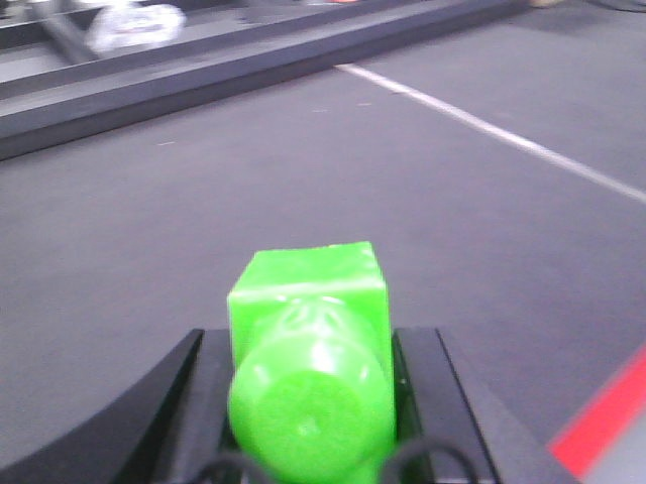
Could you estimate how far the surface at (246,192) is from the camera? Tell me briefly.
Maybe 79.2 cm.
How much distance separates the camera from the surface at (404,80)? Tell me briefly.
The depth is 113.6 cm.
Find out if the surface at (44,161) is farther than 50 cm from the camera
yep
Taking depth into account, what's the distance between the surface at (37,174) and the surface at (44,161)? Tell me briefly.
About 4.4 cm.
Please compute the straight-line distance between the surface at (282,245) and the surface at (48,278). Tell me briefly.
I'd say 30.0 cm.
